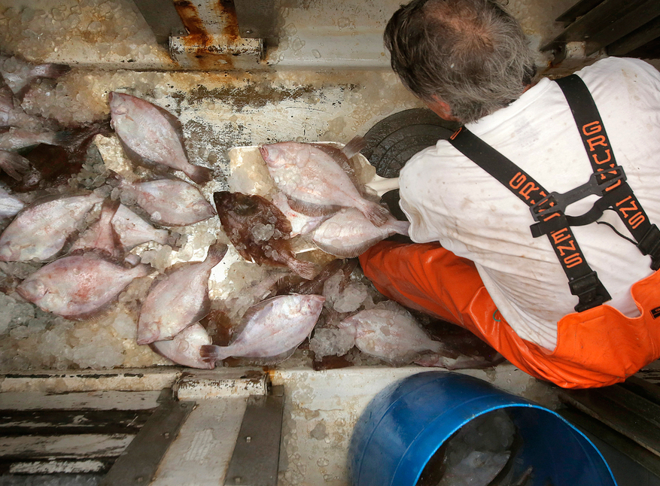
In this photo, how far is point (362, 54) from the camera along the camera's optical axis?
2.83 m

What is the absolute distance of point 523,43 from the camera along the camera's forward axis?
1.53 meters

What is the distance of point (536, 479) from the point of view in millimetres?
2386

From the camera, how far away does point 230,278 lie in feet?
9.49

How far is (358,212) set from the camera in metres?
2.64

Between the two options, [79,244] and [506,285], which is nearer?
[506,285]

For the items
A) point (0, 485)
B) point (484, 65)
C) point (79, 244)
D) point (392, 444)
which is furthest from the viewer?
point (79, 244)

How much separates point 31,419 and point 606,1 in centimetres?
391

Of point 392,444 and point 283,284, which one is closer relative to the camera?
point 392,444

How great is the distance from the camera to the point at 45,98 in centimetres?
276

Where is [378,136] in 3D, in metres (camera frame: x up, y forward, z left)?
(0.74, 2.93, -0.34)

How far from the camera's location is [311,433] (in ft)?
8.69

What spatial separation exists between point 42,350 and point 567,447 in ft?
10.3

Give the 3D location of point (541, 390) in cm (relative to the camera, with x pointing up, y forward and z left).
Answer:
(-95, 271, -136)

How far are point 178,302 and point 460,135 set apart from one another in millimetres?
1951

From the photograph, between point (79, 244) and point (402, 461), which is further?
point (79, 244)

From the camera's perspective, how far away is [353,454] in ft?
8.36

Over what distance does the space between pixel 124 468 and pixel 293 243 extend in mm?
1536

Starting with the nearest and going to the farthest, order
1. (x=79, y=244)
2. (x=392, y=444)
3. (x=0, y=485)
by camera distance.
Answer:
(x=0, y=485)
(x=392, y=444)
(x=79, y=244)

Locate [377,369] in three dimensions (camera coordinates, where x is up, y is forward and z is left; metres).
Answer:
(-0.79, 2.66, -0.30)

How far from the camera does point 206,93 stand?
2.88 meters

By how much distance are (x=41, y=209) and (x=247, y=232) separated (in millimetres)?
1241

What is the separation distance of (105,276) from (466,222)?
2.21 meters
